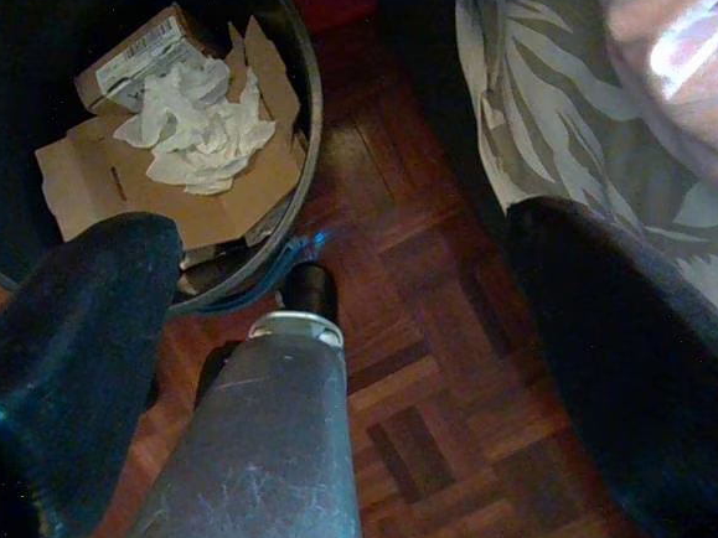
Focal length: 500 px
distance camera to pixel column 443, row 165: 0.641 m
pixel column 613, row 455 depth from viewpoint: 0.072 m
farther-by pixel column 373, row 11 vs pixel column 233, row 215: 0.129 m
